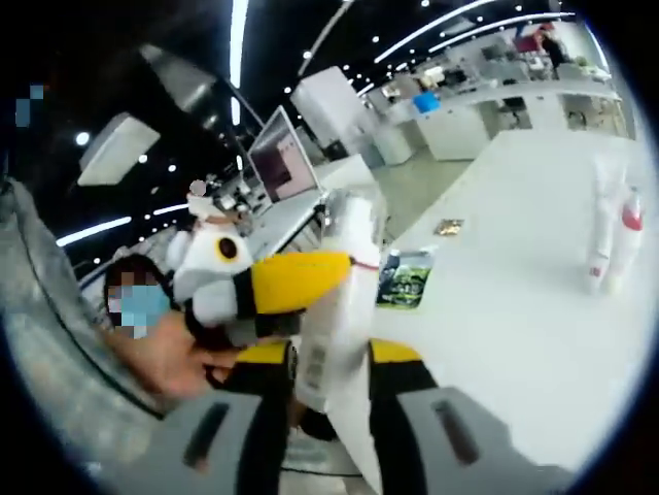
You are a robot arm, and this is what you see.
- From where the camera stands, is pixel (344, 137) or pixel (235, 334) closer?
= pixel (235, 334)
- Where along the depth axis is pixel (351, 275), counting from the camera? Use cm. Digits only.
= 9.9
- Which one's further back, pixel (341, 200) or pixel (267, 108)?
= pixel (267, 108)
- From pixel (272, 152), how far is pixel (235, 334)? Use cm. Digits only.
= 55.0
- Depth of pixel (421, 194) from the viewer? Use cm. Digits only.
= 217.2
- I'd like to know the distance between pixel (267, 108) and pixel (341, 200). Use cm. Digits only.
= 542.2
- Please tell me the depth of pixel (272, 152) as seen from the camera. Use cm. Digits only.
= 55.6
